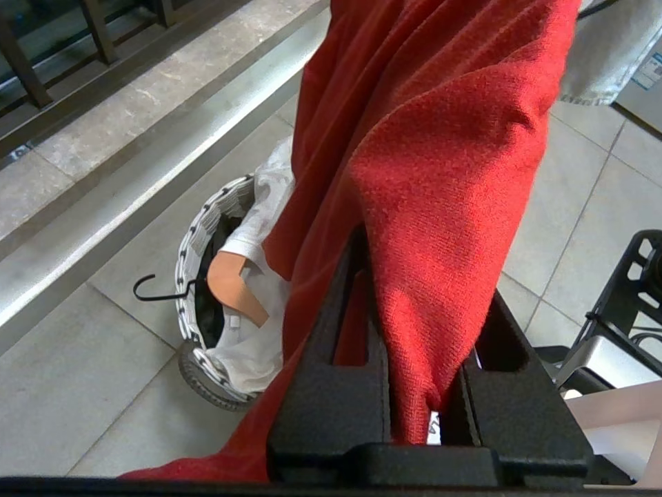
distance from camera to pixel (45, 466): 813 mm
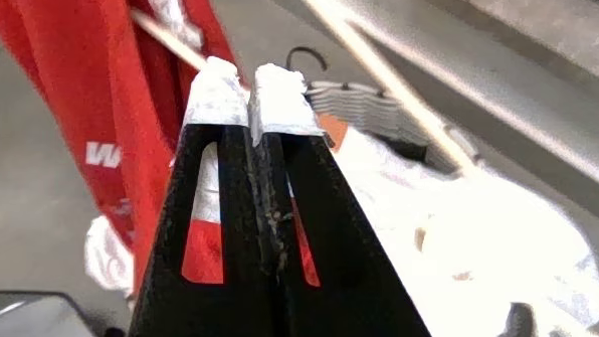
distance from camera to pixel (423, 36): 995 mm
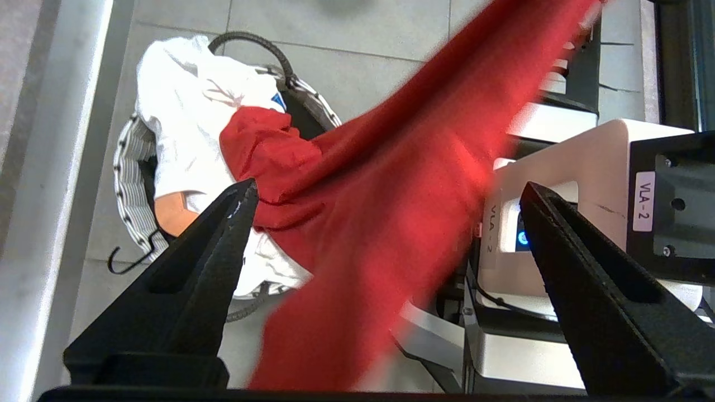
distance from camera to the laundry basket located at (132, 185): 583 mm
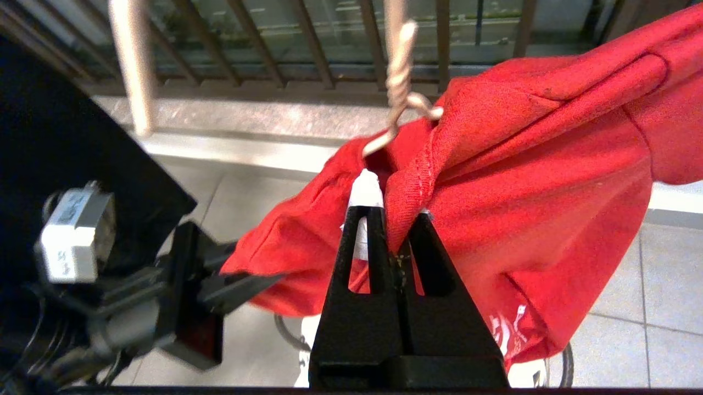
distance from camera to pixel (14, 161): 359 mm
